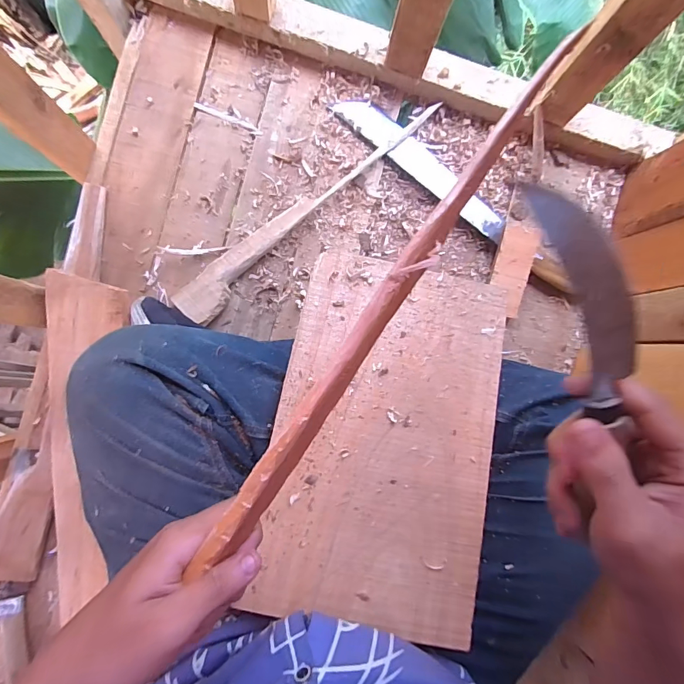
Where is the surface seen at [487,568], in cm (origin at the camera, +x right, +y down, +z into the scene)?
(13.6, 21.0, 38.7)

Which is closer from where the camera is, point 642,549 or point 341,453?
point 642,549

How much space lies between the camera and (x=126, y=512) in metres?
0.350

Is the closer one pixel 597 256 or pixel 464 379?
pixel 597 256

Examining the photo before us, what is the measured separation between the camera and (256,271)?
0.561 m

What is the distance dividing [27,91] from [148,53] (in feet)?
0.655

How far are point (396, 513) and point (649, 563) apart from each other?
0.209m

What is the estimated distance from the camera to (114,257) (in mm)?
542

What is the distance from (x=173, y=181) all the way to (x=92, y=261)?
148 mm

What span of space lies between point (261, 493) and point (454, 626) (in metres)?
0.242

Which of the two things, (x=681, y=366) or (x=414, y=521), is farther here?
(x=681, y=366)

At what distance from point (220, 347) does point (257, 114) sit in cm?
35.5

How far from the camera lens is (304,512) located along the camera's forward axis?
35.9cm

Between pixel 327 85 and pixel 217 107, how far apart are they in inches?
5.94

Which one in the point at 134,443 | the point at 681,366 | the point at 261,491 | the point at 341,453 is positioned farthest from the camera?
the point at 681,366

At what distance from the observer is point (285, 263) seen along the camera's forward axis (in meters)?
0.567

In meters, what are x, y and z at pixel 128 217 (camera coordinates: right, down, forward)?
(-0.280, -0.164, 0.547)

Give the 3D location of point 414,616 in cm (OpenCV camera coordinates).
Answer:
(6.1, 23.1, 35.1)

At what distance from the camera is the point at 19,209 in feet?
2.871

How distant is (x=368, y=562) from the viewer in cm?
35.8

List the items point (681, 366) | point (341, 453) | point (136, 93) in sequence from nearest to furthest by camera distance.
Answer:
point (341, 453), point (681, 366), point (136, 93)

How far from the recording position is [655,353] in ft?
1.431

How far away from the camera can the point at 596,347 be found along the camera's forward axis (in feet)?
0.626
